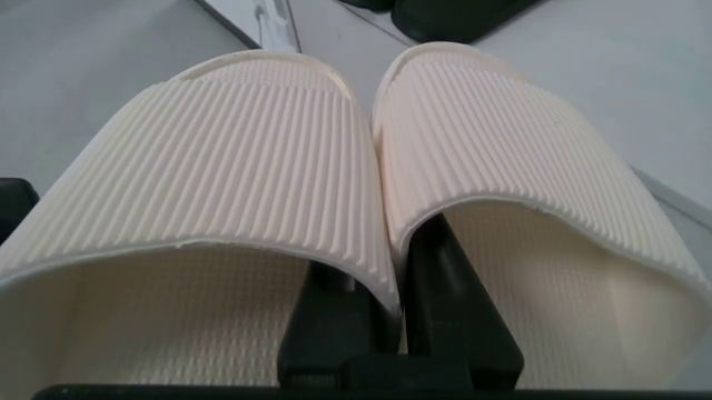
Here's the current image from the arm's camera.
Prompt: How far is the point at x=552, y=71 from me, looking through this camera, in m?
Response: Approximately 0.321 metres.

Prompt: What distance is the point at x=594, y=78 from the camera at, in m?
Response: Approximately 0.312 metres.

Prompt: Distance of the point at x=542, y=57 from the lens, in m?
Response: Approximately 0.331 metres.

